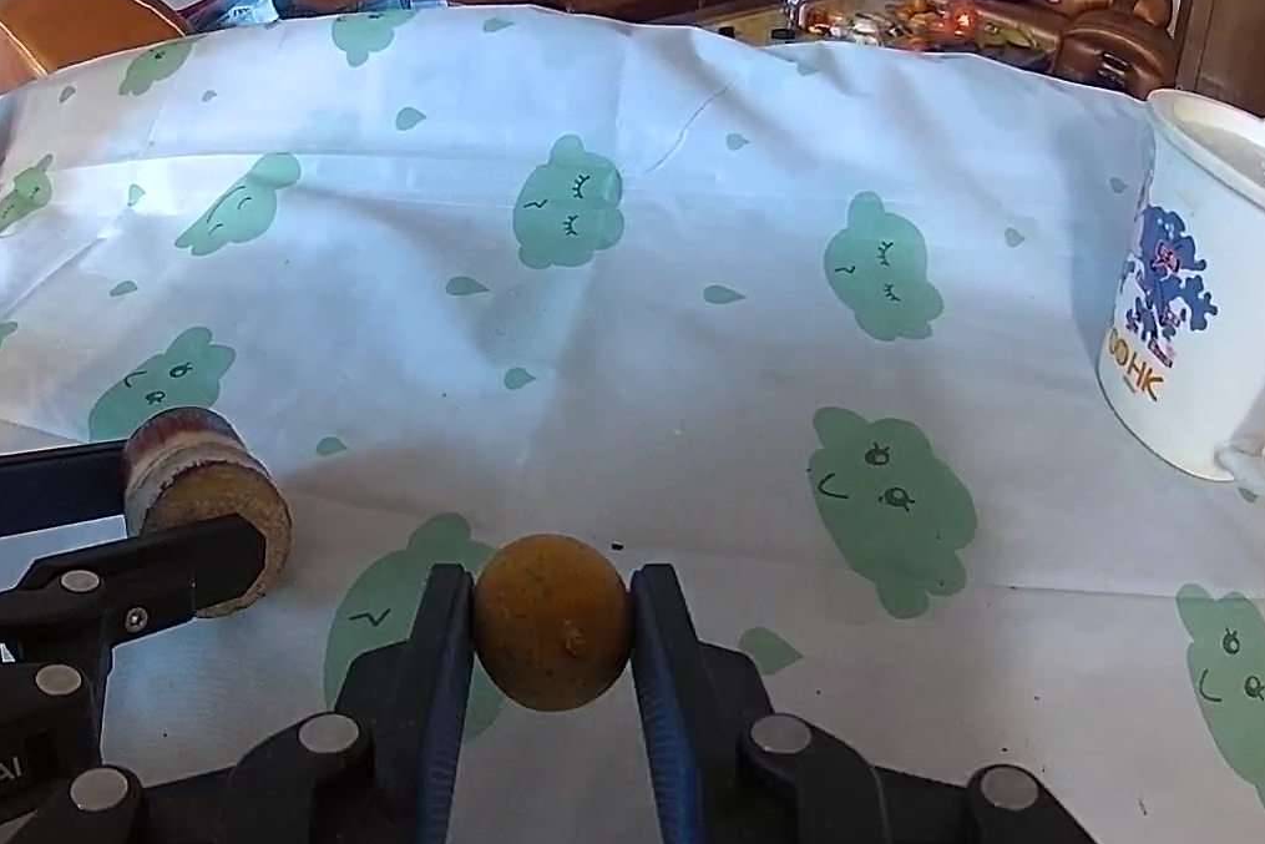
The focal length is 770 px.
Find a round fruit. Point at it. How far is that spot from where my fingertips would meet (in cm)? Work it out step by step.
Where the fingertips would meet: at (551, 601), depth ≈ 12.9 cm
Round fruit: at (552, 623), depth ≈ 10.6 cm
Ahead = object depth - fingertip depth = 10.6 - 12.9 = -2.3 cm
Right of the fingertips ≈ 0.0 cm
Down from the fingertips ≈ -0.3 cm
Straight-line distance = sqrt(ahead^2 + right^2 + down^2) = sqrt((-2.3)^2 + 0.0^2 + (-0.3)^2) = 2.3 cm
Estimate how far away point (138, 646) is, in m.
0.156
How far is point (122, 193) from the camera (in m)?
0.337
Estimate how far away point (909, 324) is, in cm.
23.5
